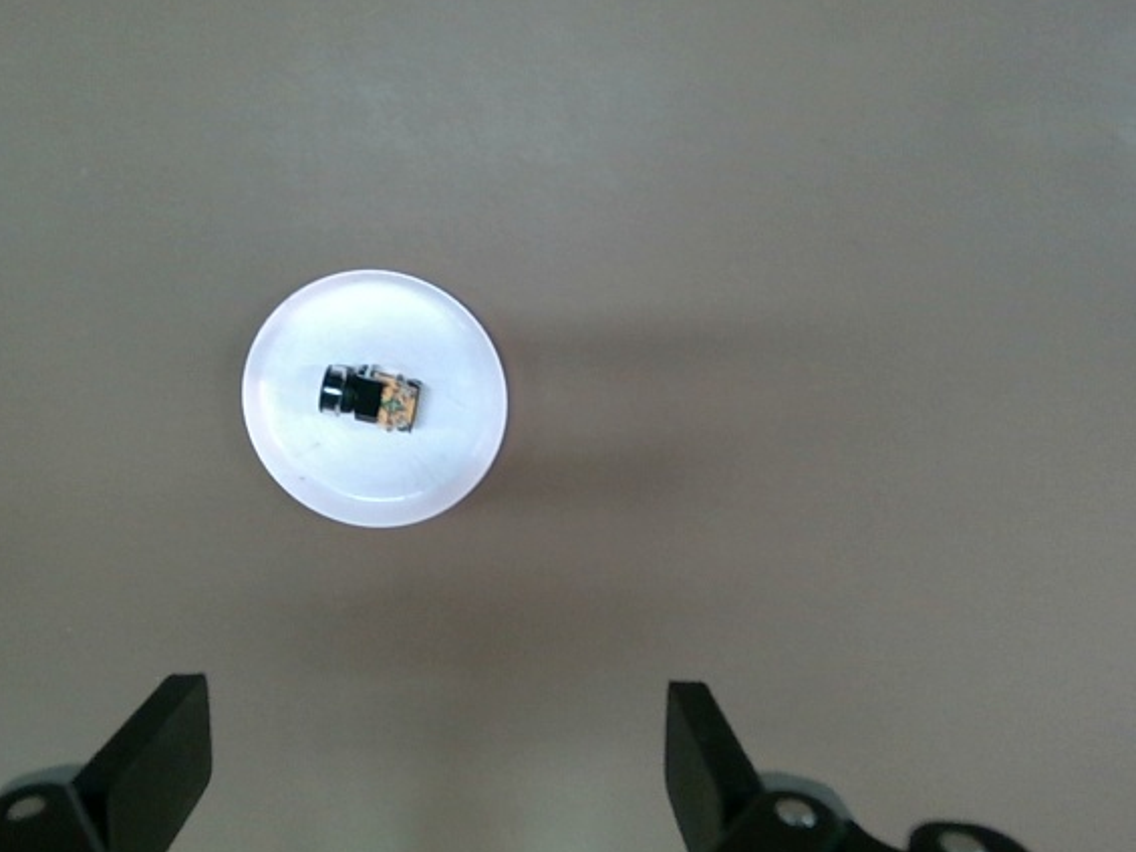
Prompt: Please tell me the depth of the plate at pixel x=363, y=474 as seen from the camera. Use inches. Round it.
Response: 22 inches

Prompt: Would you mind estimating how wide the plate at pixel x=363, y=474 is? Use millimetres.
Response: 185 millimetres

